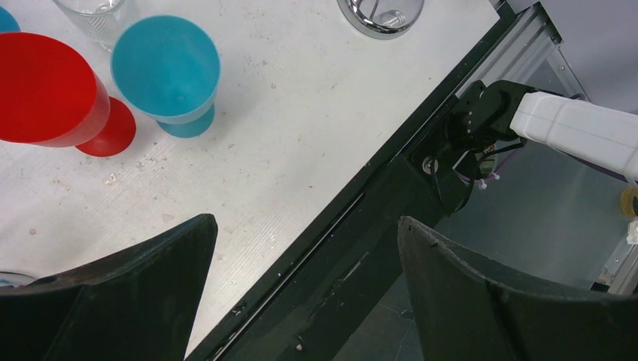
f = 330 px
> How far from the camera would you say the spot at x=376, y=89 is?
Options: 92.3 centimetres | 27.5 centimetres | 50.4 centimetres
50.4 centimetres
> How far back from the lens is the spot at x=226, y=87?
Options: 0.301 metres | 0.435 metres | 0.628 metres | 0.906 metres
0.435 metres
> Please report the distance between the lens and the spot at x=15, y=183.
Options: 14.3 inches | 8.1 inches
14.3 inches
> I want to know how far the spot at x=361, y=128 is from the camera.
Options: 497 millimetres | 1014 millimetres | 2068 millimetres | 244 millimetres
497 millimetres
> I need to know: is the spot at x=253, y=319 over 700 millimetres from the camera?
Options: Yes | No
No
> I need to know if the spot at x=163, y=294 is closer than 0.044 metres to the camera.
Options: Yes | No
No
